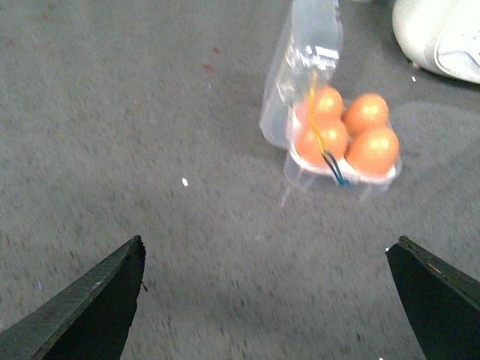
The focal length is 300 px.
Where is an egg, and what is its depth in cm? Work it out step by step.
Position in the image: (372, 154)
Opposite edges: (362, 172), (385, 127)
Span in pixels = √((385 - 362)² + (172 - 127)²) = 51 px
Real span ≈ 4.3 cm
Distance from the camera = focal length × real span / span in pixels = 300 × 4.3 / 51 = 25.3 cm
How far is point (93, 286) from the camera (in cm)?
7.3
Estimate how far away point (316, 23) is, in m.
0.192
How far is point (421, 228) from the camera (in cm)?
27.2
